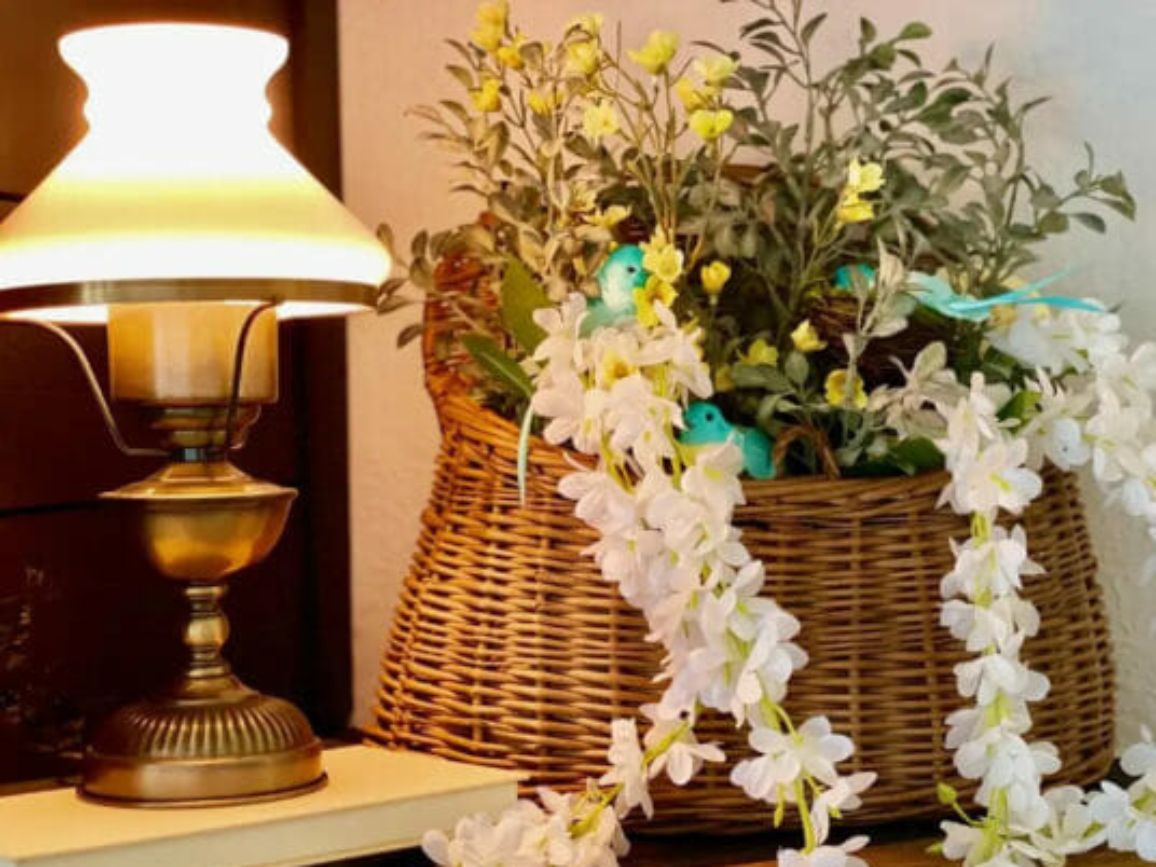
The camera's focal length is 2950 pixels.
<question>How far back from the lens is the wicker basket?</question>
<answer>Roughly 1.51 m</answer>
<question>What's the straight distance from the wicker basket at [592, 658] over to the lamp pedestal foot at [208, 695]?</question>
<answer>Roughly 0.20 m</answer>
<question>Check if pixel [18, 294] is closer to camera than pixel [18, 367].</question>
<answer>Yes</answer>
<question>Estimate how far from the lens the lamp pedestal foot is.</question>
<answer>Roughly 1.45 m</answer>
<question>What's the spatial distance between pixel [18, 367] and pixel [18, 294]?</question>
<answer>Roughly 0.24 m</answer>
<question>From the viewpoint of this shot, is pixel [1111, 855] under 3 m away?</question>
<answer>Yes</answer>
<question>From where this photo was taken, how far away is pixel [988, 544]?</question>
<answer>Roughly 1.43 m</answer>
